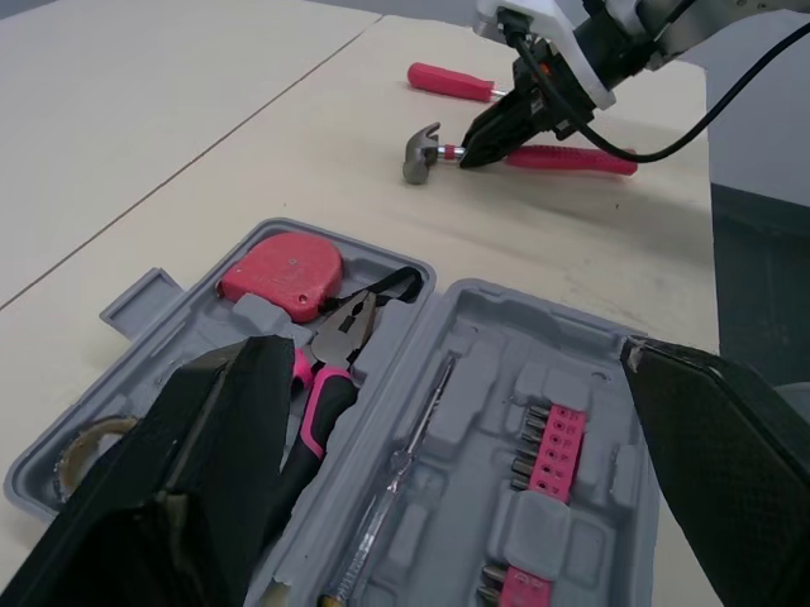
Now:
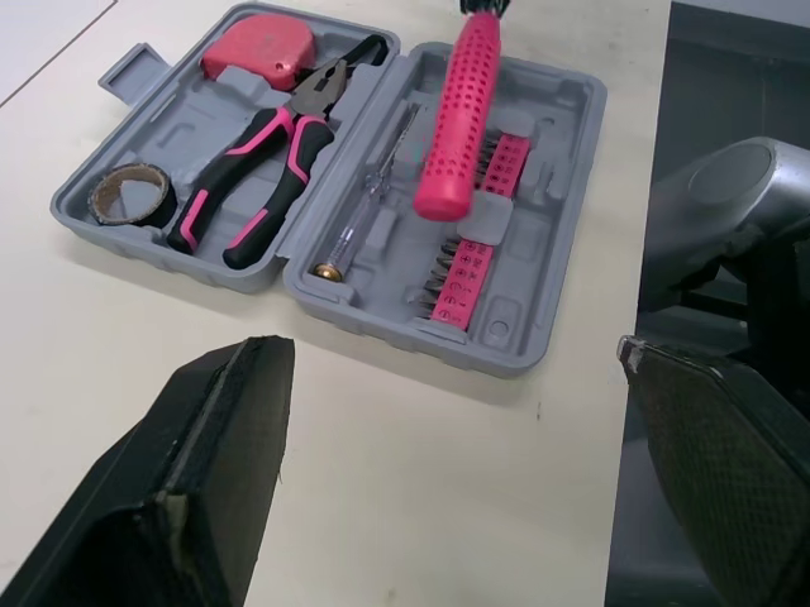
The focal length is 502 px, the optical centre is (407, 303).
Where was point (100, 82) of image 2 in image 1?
[102, 316]
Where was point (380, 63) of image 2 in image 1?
[413, 299]
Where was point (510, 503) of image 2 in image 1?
out of view
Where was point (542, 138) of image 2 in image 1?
[596, 403]
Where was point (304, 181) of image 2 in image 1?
[318, 457]
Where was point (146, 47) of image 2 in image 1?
[160, 273]
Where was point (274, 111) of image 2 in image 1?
[291, 359]
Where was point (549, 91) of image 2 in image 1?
[600, 345]
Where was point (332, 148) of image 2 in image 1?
[354, 413]
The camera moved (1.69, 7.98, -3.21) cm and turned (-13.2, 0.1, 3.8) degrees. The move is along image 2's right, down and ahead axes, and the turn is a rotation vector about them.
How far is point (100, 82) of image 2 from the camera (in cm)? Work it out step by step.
Same point in image 1: (102, 316)
Lens distortion: small
Without the rotation = (102, 316) rotated by (13.2, -0.1, -3.8) degrees = (94, 220)
Parallax in y = 220 − 82 = 138 px
Pixels from centre = 220 − 303 = -83 px
Depth = (focal length × move down − pixels from centre × move ahead) / parallax = (502 × 7.98 − (-83) × (-3.21)) / 138 = (4005.96 − 266.43) / 138 = 3739.53 / 138 = 27.1 cm
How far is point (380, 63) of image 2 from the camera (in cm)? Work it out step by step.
Same point in image 1: (413, 299)
Lens distortion: small
Without the rotation = (413, 299) rotated by (13.2, -0.1, -3.8) degrees = (408, 181)
Parallax in y = 181 − 63 = 118 px
Pixels from centre = 181 − 303 = -122 px
Depth = (focal length × move down − pixels from centre × move ahead) / parallax = (502 × 7.98 − (-122) × (-3.21)) / 118 = (4005.96 − 391.62) / 118 = 3614.34 / 118 = 30.6 cm
